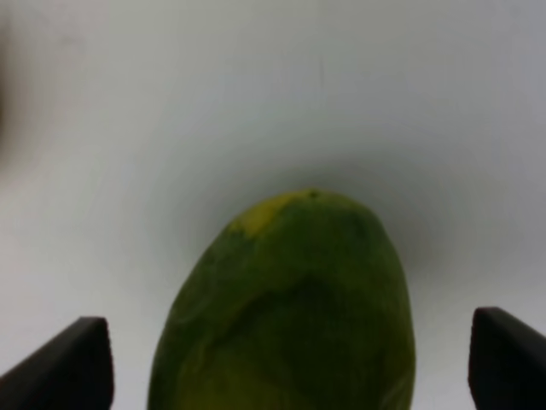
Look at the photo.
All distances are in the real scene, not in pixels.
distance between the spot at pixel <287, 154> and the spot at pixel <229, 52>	33 mm
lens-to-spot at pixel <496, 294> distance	159 mm
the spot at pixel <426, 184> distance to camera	153 mm
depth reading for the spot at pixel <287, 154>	153 mm
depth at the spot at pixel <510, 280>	158 mm
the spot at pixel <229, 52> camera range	147 mm
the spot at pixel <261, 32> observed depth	146 mm
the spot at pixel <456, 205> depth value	154 mm
